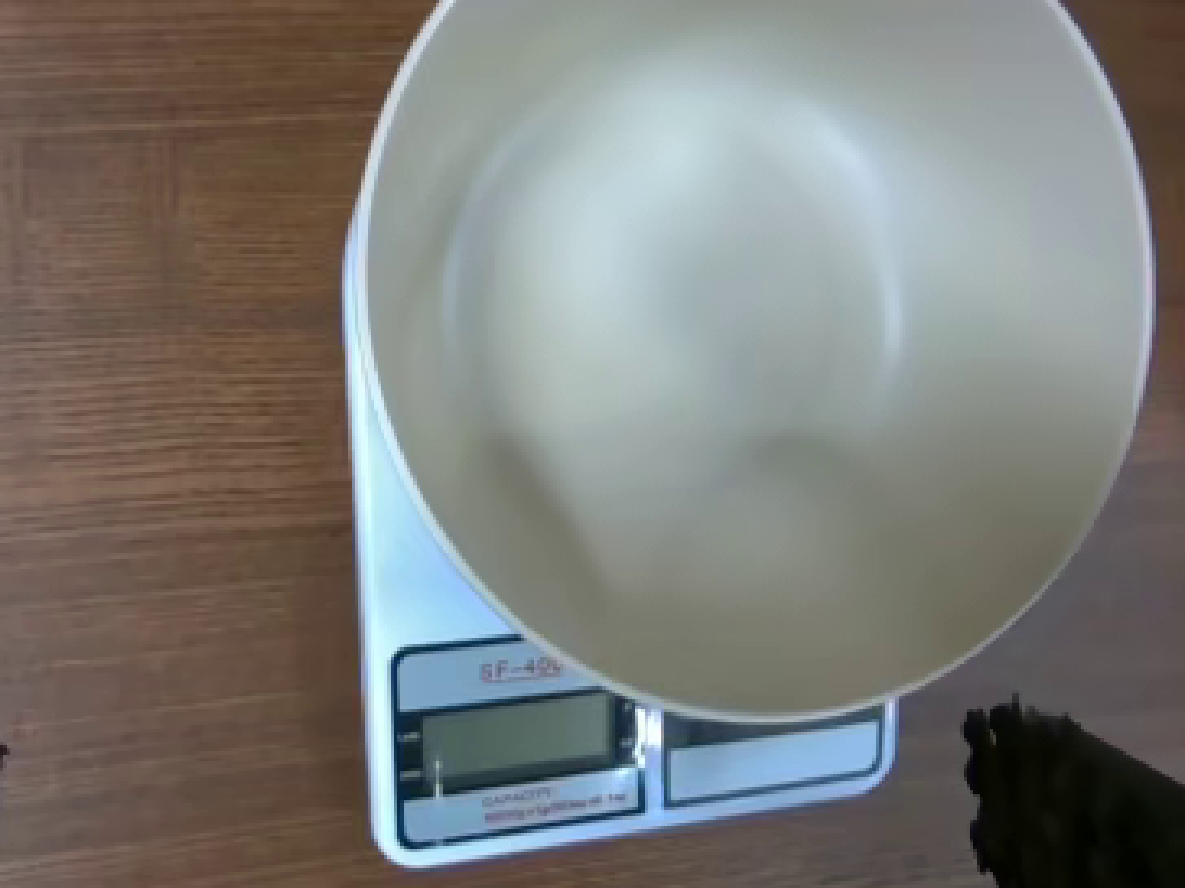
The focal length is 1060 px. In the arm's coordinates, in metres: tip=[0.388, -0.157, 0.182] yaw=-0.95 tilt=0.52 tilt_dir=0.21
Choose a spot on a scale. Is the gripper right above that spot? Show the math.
Scale: at (525, 762)
Spot straight below the gripper: (351, 534)
Gap right in the image ≈ 0.046 m
Gap up in the image ≈ -0.061 m
Image right, in the arm's axes = (cos(yaw), sin(yaw)) = (cos(-0.95), sin(-0.95)) = (0.582, -0.813)
Image up, in the arm's axes = (-sin(yaw), cos(yaw)) = (0.813, 0.582)
Move = gap right * image right + gap up * image up = 0.046 * (0.582, -0.813) + (-0.061) * (0.813, 0.582) = (-0.023, -0.073) m
Goal = tip + move = (0.388, -0.157) + (-0.023, -0.073) = (0.365, -0.230) m
Distance to move = sqrt((-0.023)^2 + (-0.073)^2) = 0.077 m
Lined up (within 0.02 m)? 0.077 >= 0.02, so no
